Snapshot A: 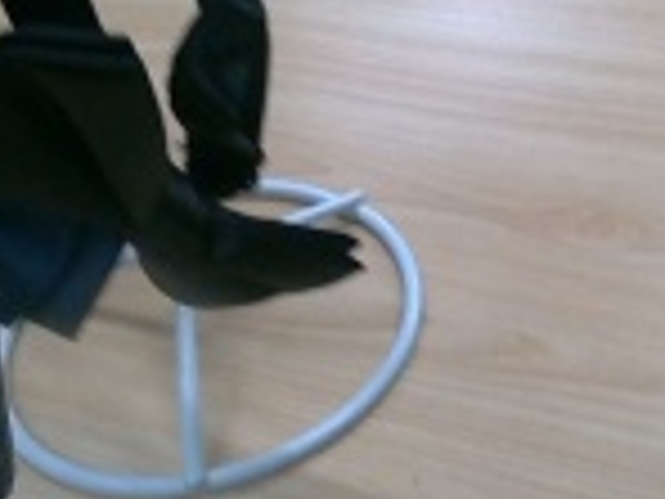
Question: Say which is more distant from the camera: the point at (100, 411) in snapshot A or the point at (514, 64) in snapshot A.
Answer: The point at (514, 64) in snapshot A

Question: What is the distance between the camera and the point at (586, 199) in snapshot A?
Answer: 328 millimeters

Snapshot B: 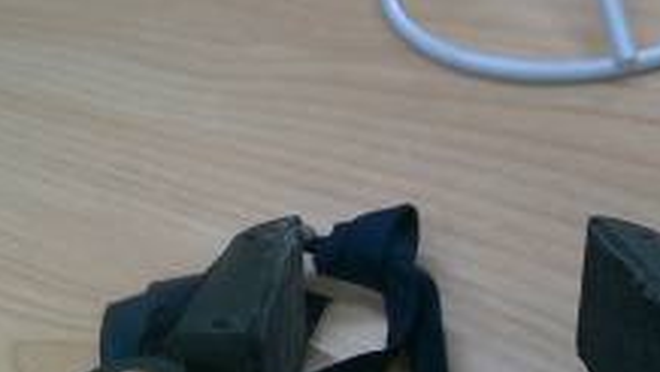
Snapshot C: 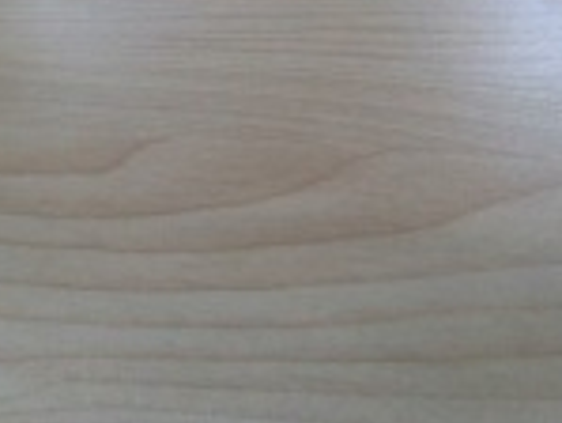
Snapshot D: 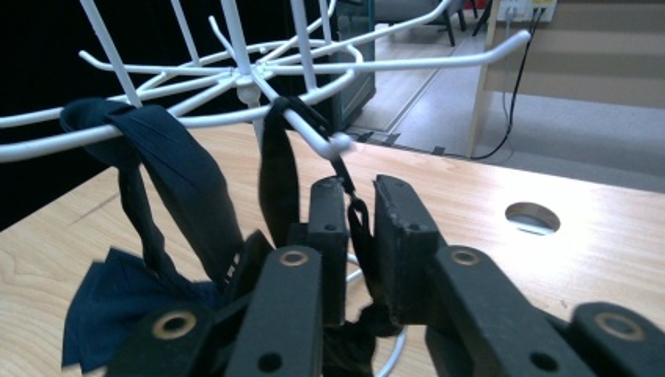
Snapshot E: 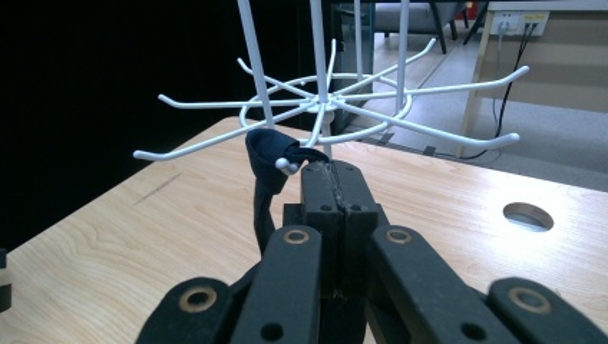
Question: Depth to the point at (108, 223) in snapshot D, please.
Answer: 396 millimeters

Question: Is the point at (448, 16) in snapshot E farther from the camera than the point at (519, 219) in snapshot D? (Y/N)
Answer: Y

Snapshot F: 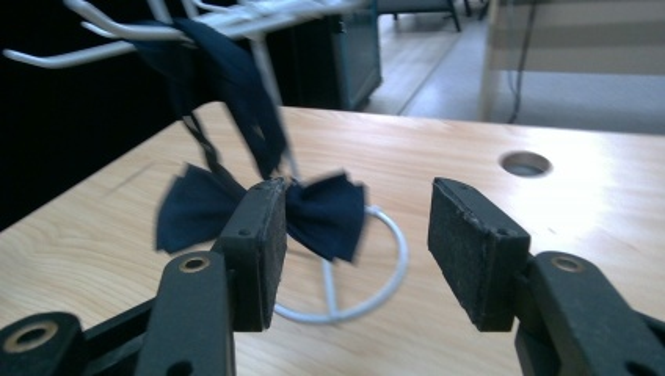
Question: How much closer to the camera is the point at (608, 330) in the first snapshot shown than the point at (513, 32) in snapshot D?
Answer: 906 millimeters

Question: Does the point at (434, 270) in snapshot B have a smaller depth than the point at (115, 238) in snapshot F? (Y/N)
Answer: Y

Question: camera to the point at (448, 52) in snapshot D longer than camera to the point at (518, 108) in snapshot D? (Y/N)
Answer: Y

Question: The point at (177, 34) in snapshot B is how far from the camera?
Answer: 265 millimeters

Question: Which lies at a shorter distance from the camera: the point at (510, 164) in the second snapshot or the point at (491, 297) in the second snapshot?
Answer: The point at (491, 297) in the second snapshot

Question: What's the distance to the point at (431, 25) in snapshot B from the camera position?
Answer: 223 millimeters

